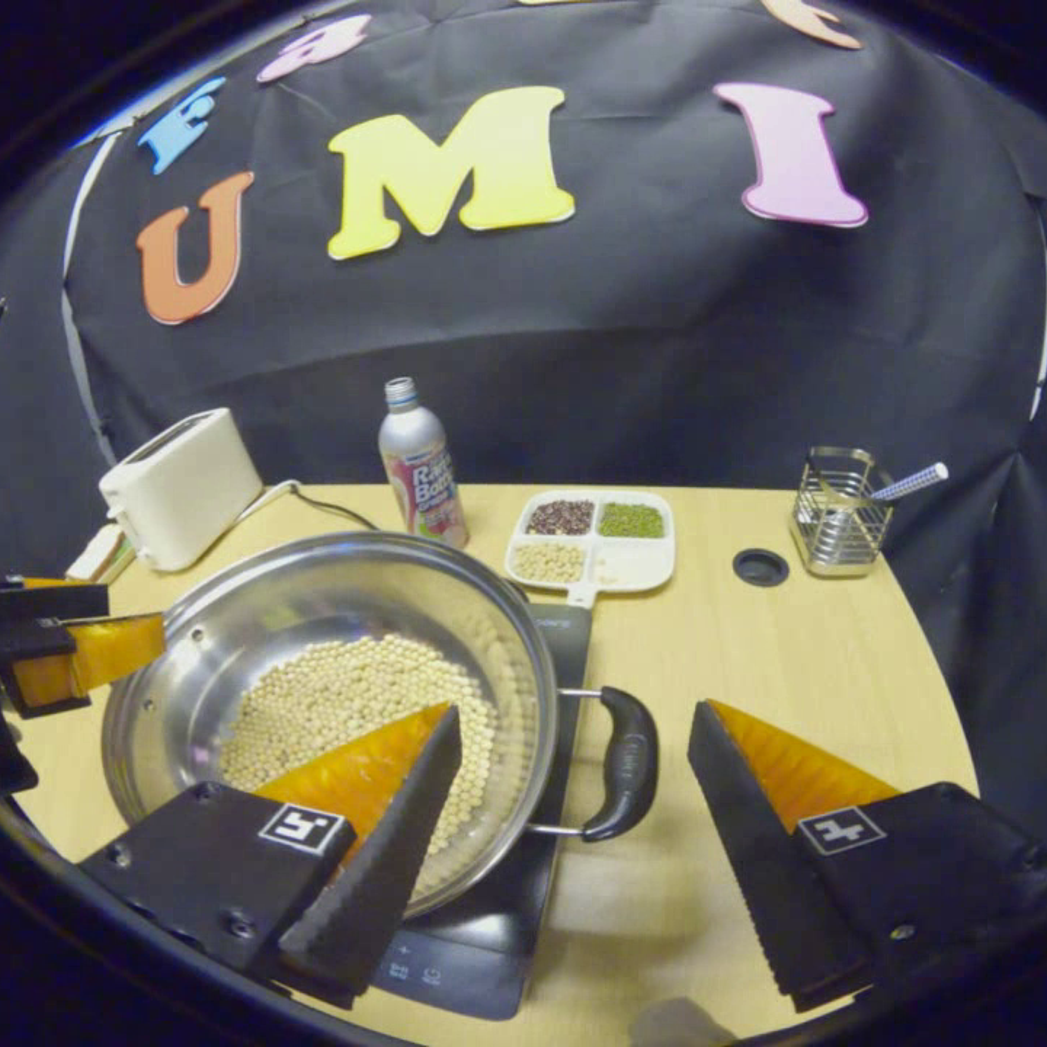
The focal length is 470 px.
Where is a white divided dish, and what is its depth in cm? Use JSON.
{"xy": [623, 562], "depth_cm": 41.9}
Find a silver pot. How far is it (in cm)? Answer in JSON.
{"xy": [339, 586], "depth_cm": 28.3}
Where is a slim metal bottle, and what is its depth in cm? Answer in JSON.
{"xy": [416, 460], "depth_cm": 39.9}
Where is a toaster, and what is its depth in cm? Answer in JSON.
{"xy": [183, 484], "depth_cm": 44.9}
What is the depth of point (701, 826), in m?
0.211
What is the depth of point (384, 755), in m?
0.106
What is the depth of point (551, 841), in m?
0.184
